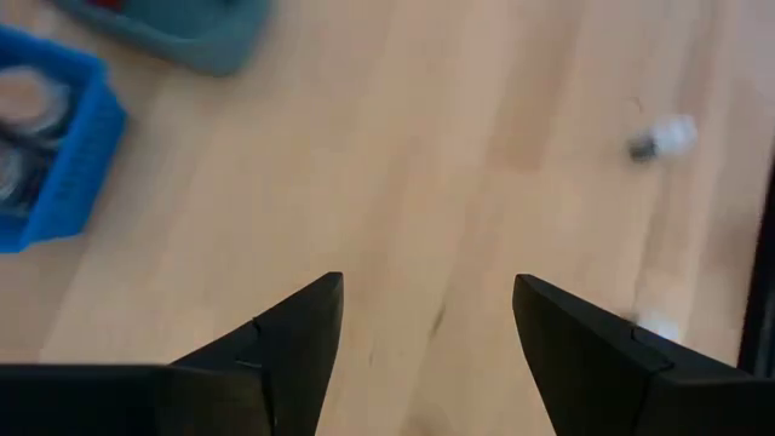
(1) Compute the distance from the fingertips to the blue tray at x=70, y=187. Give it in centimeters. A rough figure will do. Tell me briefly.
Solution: I estimate 24cm.
